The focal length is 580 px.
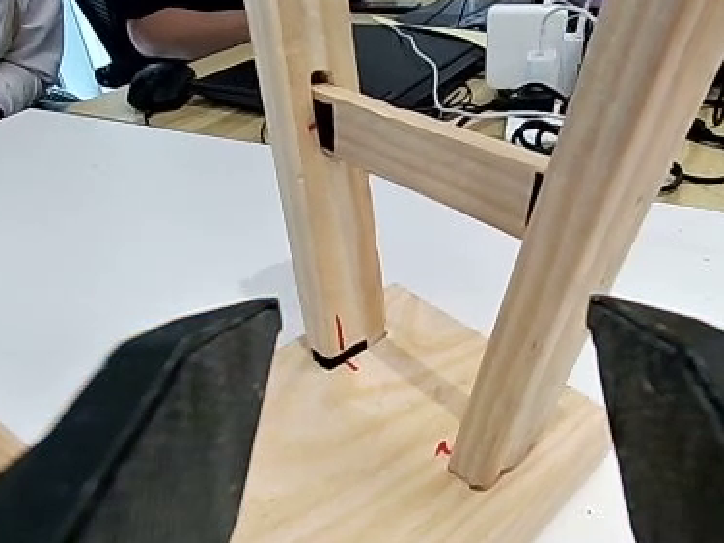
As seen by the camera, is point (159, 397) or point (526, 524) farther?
point (526, 524)

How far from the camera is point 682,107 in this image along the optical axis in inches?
4.90

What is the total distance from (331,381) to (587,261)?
0.146 m

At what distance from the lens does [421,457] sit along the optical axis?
0.728 feet

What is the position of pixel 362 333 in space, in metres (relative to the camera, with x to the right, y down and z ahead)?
(0.000, 0.029, 0.276)

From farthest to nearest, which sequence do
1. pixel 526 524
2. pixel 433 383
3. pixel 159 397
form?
pixel 433 383
pixel 526 524
pixel 159 397

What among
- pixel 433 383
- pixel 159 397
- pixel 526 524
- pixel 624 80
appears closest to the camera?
pixel 159 397

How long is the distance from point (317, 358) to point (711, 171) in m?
0.391

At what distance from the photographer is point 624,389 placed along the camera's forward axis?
82 millimetres

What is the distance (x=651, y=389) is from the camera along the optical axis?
0.237 feet

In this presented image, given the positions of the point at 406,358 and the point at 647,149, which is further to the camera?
the point at 406,358

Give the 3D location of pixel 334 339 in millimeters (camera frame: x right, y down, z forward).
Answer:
(-12, 31, 268)

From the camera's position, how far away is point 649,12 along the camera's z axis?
4.25 inches

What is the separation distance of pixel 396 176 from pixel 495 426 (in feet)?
0.301

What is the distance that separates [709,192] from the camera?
0.438m

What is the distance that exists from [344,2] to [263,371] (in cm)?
17.3

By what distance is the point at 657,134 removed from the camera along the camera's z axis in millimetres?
126

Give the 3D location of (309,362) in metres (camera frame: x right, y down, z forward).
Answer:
(-0.023, 0.042, 0.274)

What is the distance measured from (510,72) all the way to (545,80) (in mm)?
43

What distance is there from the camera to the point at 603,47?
0.117 metres

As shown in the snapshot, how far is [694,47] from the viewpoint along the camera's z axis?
0.112 meters

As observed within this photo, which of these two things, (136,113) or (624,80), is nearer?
(624,80)

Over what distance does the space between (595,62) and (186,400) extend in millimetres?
104
